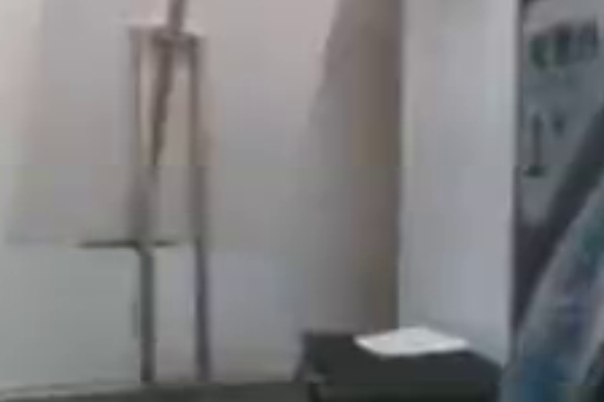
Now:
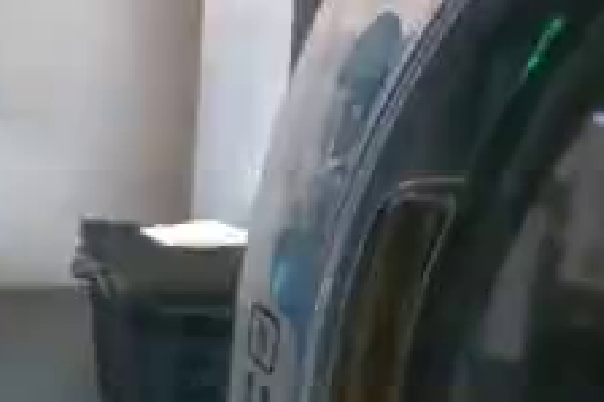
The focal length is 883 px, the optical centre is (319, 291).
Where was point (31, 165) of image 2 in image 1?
[248, 275]
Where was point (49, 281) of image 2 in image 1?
[267, 381]
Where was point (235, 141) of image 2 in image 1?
[438, 253]
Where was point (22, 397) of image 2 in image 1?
out of view
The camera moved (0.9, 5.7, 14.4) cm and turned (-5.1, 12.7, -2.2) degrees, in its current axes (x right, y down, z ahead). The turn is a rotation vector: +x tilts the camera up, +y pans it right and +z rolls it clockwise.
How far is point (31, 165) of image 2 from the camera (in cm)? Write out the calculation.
Same point in image 1: (248, 275)
Lens distortion: small
With the camera's turn undone = (248, 275) rotated by (5.1, -12.7, 2.2) degrees = (45, 187)
Parallax in y = 187 - 165 = 22 px
Pixels from centre = 187 - 291 = -104 px
Depth = (focal length × move down - pixels from centre × move ahead) / parallax = (883 × 5.7 - (-104) × 14.4) / 22 = (5033.1 - (-1497.6)) / 22 = 6530.7 / 22 = 296.8 cm
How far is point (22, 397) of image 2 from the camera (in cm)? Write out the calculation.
Same point in image 1: out of view, so can't triangulate
Estimated depth ≈ 217.5 cm
